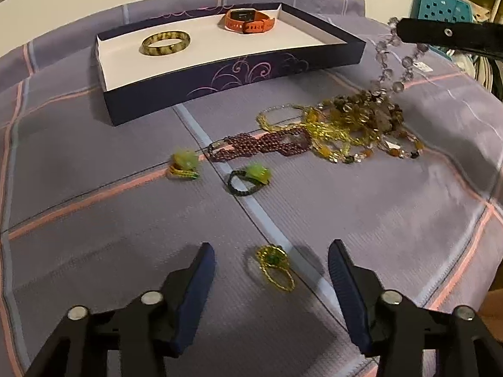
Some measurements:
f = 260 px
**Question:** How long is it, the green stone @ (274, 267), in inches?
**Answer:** approximately 1.0 in

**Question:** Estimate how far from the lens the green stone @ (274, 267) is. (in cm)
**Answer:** approximately 12.7 cm

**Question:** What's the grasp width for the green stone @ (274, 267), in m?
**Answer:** approximately 0.014 m

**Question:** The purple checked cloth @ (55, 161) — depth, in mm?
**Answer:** approximately 150 mm

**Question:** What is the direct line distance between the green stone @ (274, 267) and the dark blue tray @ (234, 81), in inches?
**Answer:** approximately 6.6 in

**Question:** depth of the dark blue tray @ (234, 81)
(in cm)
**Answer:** approximately 22.3 cm

